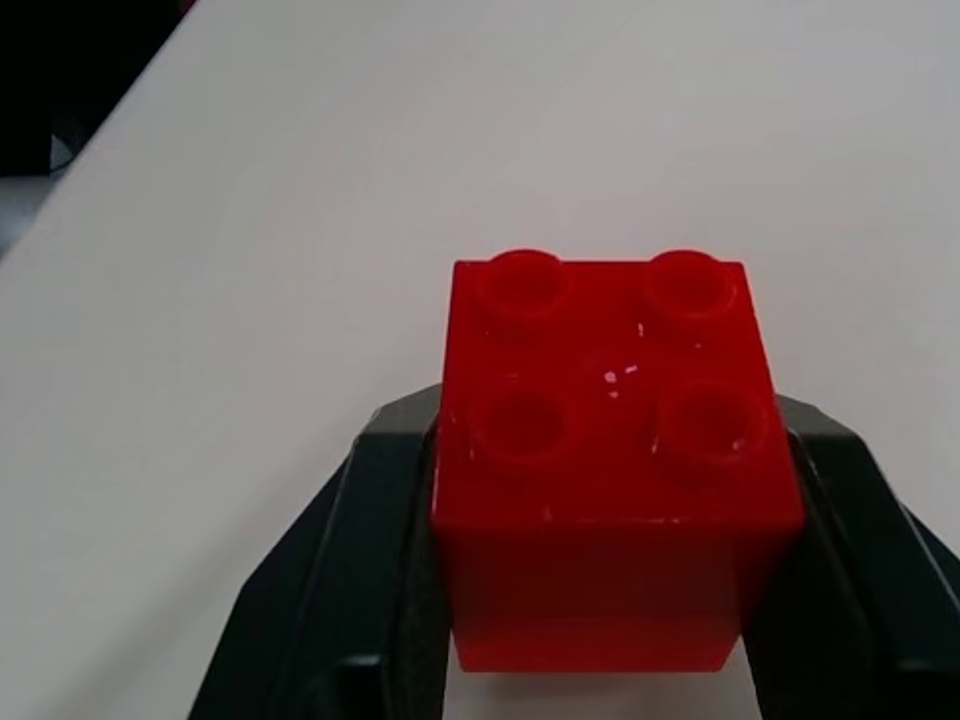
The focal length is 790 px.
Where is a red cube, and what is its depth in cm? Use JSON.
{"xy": [609, 457], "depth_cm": 6.9}
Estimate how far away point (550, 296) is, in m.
0.079
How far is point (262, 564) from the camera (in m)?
0.062
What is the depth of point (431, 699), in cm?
6.9
